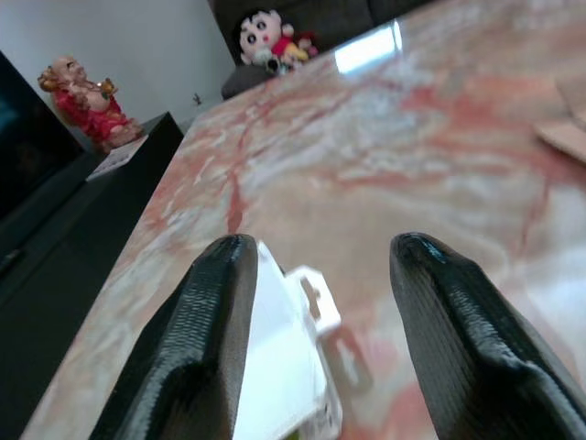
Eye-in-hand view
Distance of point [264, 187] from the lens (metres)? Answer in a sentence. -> Point [264, 187] appears at a camera distance of 0.417 m.
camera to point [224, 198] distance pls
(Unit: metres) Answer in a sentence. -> Relative to the camera, point [224, 198] sits at a depth of 0.440 m.
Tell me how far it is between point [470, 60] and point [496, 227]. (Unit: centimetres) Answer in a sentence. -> The distance separating point [470, 60] and point [496, 227] is roughly 30.9 cm.
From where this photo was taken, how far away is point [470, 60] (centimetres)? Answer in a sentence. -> In this image, the depth of point [470, 60] is roughly 45.4 cm.
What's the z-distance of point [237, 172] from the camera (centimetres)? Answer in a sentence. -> Measured from the camera, point [237, 172] is 48.4 cm away.
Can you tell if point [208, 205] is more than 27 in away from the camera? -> no
